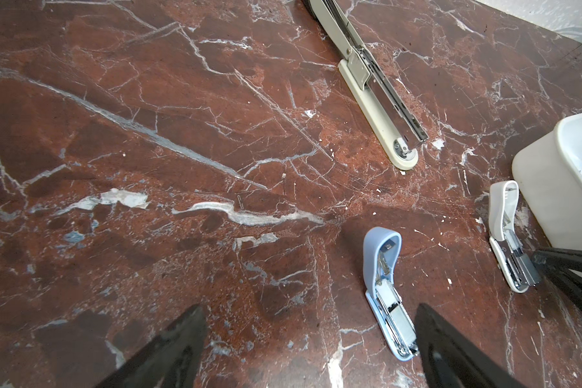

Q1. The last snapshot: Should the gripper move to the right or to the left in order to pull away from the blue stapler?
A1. Left.

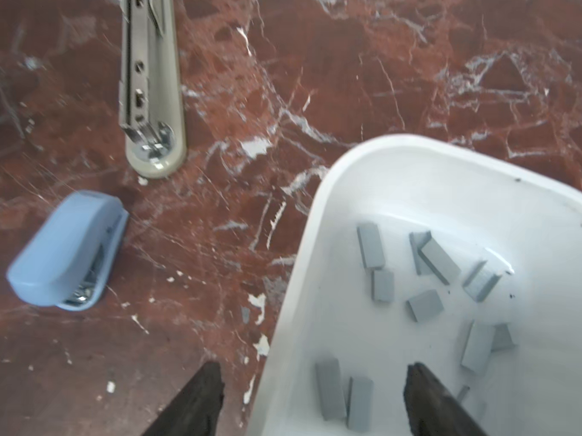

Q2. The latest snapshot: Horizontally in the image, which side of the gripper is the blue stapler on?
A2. Left.

